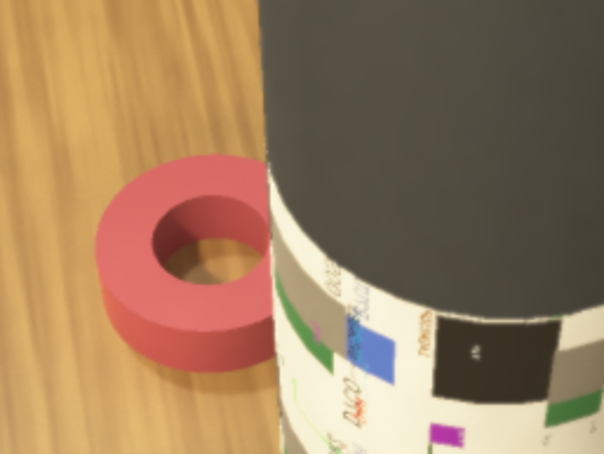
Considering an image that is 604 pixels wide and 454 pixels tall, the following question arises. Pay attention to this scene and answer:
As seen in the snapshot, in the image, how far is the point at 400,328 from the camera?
1.053 ft

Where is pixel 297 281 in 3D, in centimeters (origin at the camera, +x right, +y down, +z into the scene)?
(-0.1, 1.0, 34.0)

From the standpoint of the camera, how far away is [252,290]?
0.489 m

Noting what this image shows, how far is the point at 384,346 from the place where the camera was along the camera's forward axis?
1.077ft

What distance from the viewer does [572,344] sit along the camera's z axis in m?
0.319

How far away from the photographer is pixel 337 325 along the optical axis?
1.096ft

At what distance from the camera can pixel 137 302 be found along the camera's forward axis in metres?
0.488

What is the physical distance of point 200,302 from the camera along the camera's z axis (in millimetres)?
487

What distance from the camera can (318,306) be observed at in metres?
0.336

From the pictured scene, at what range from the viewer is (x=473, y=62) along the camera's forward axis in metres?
0.265
